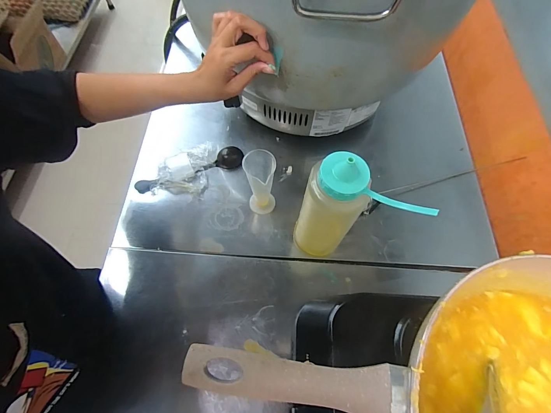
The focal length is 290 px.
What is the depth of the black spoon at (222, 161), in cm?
58.2
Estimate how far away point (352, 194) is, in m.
0.397
